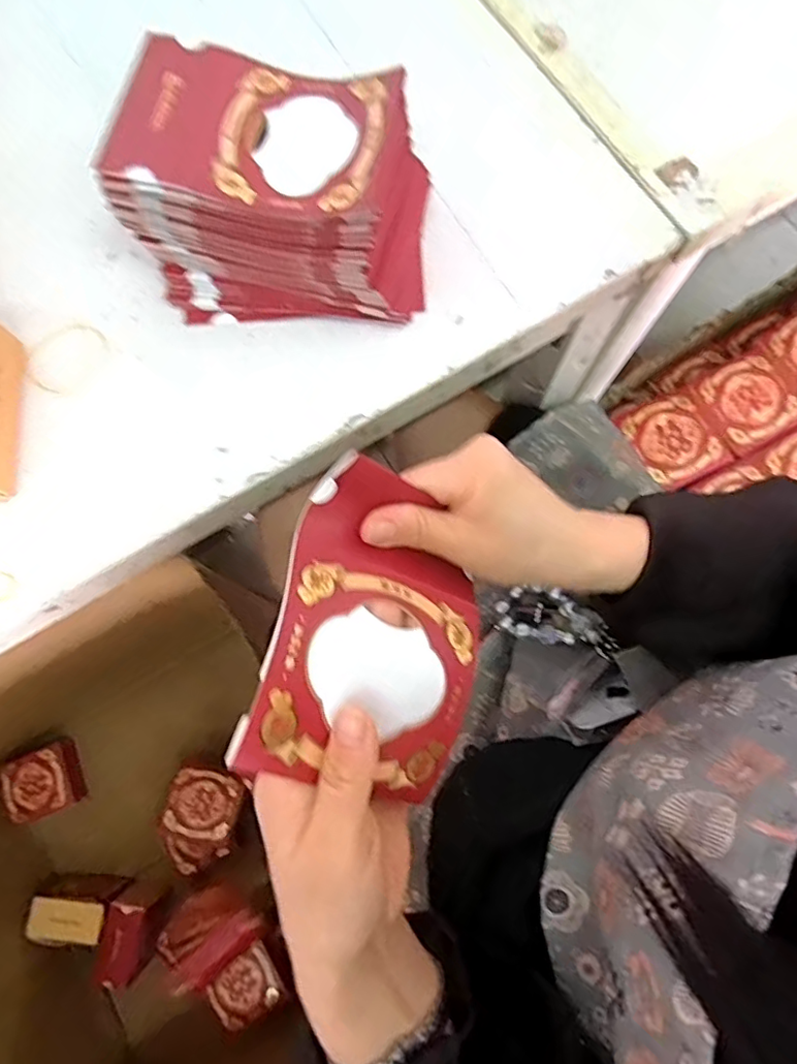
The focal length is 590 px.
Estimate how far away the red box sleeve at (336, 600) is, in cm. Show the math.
Endpoints: (354, 453), (252, 782)
Physical size ≈ 15.1 cm
Apparent size = √((354 − 252)² + (782 − 453)²) = 344 px
Depth = focal length × physical size ÷ apparent size = 590 × 15.1 ÷ 344 = 25.9 cm
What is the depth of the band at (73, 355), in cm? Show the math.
Endpoints: (38, 388), (97, 329)
Physical size ≈ 5.1 cm
Apparent size = √((97 − 38)² + (388 − 329)²) = 83 px
Depth = focal length × physical size ÷ apparent size = 590 × 5.1 ÷ 83 = 36.3 cm
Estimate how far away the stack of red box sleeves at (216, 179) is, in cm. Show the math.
Endpoints: (97, 177), (429, 177)
Physical size ≈ 19.5 cm
Apparent size = 429 − 97 = 332 px
Depth = focal length × physical size ÷ apparent size = 590 × 19.5 ÷ 332 = 34.7 cm
